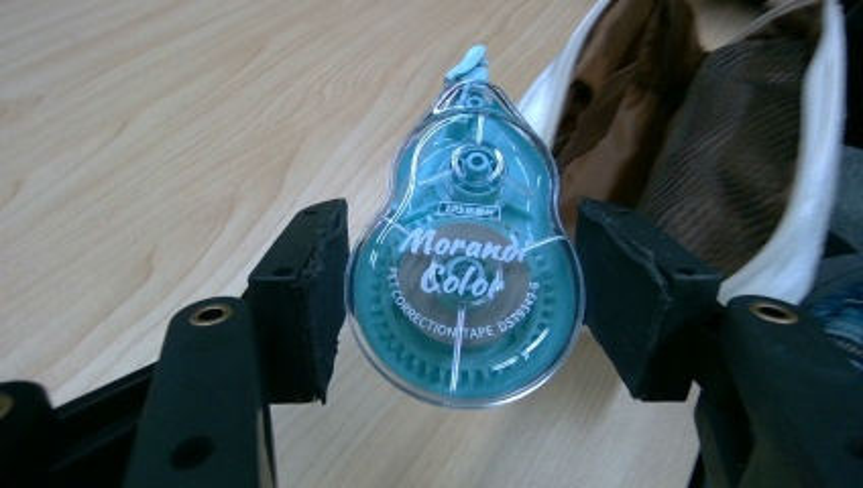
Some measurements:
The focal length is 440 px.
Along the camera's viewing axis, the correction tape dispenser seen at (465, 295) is 85 millimetres out.
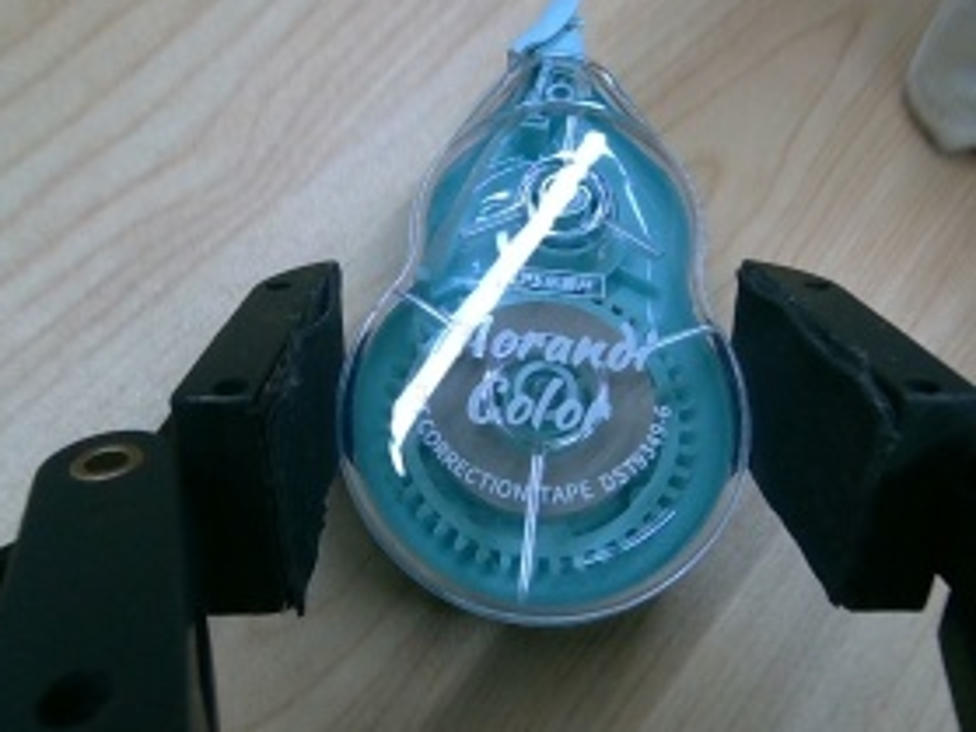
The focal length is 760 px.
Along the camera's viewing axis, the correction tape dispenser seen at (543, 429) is 86 millimetres out.
